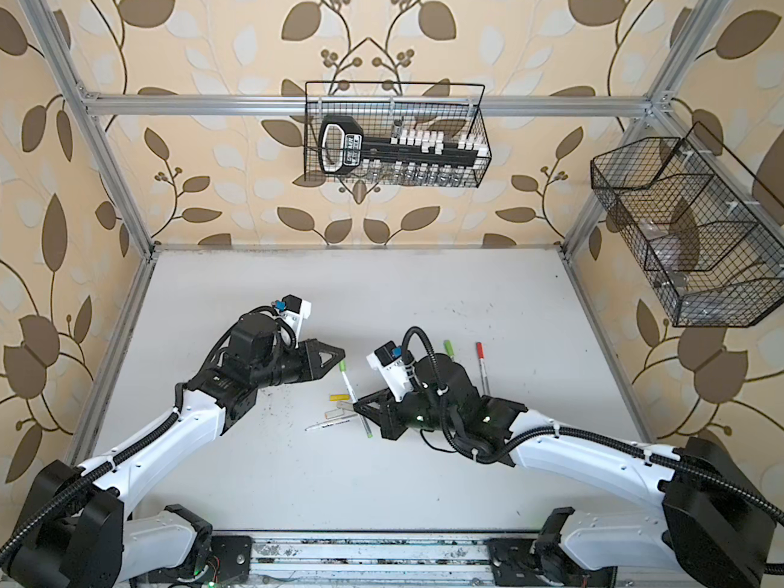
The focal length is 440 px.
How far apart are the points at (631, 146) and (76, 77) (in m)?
1.116
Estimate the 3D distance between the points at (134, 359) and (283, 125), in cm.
64.2
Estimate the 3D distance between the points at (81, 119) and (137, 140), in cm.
11.7
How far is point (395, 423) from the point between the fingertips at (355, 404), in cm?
10.4
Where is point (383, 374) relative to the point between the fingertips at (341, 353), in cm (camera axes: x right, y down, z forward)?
6.7, 2.4, -7.9
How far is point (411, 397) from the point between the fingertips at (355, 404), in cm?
12.4
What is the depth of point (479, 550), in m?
0.765
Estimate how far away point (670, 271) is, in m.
0.745
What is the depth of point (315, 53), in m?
0.886
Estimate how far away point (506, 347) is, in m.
1.028
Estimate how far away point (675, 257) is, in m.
0.810
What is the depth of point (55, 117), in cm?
90.3
